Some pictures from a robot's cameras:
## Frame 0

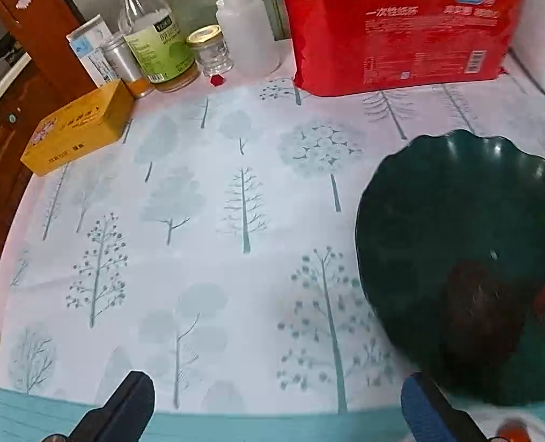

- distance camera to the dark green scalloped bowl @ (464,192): 26 cm
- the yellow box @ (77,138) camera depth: 41 cm
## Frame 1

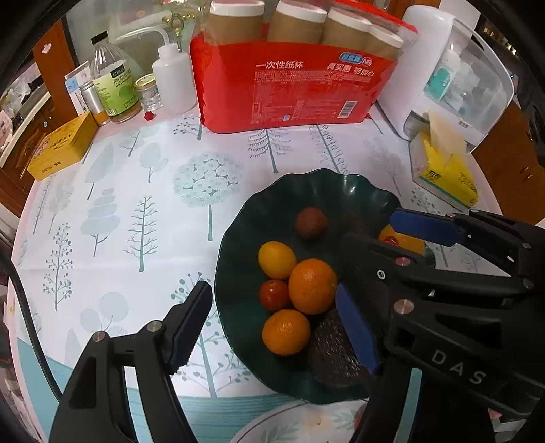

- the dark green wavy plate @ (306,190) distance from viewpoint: 23 cm
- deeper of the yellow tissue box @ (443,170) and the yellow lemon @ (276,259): The yellow tissue box
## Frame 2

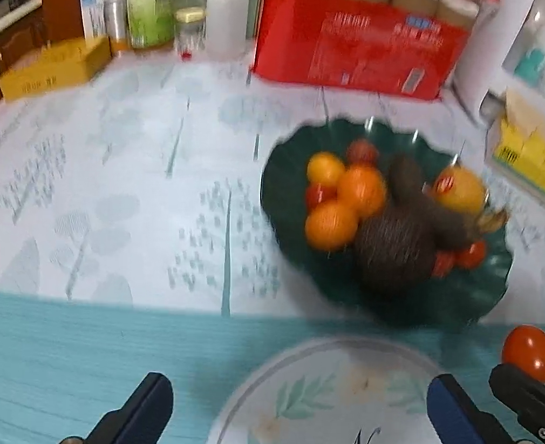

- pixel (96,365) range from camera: 19 cm
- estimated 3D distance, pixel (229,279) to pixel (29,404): 18 cm
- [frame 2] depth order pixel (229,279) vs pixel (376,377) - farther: Pixel (229,279)
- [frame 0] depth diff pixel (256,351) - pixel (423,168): -4 cm
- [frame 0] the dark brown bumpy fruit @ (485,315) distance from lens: 16 cm
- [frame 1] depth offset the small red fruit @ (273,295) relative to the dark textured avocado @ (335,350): 4 cm
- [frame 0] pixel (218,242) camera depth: 29 cm
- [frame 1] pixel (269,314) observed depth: 18 cm
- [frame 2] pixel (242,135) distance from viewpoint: 35 cm
